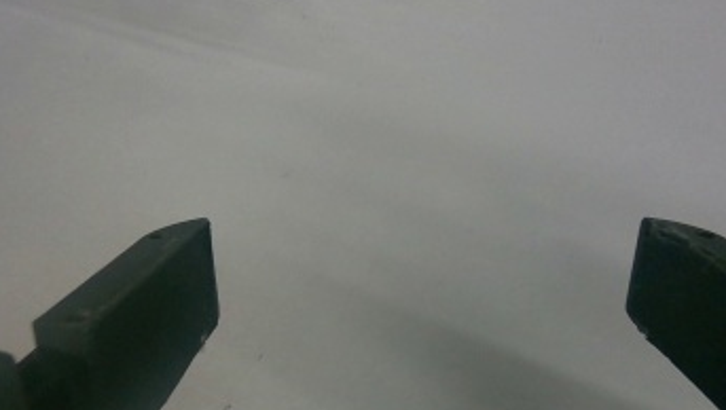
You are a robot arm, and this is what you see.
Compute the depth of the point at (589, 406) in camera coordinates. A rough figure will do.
Depth: 12 centimetres.
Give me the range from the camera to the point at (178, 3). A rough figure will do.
The depth is 22 centimetres.
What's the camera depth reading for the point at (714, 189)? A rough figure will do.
About 14 centimetres from the camera.
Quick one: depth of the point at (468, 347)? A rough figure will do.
Approximately 14 centimetres.
